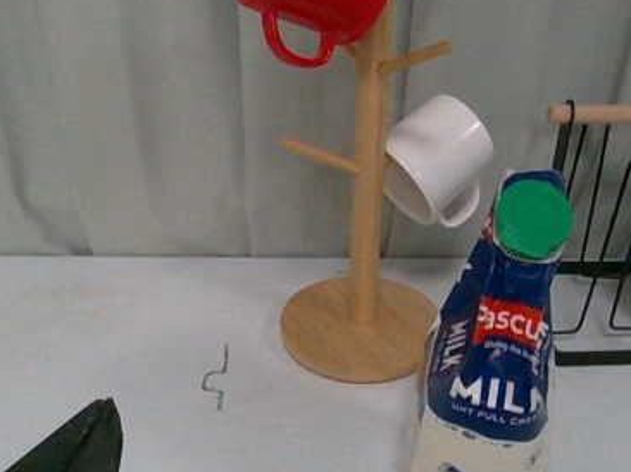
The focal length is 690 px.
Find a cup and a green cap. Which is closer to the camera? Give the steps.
Cup: at (440, 149), depth ≈ 46.5 cm
Green cap: at (531, 209), depth ≈ 27.0 cm
Depths: 27.0 < 46.5
Answer: green cap
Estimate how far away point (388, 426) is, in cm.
45.7
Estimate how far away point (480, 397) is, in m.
0.297
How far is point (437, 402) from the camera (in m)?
0.314
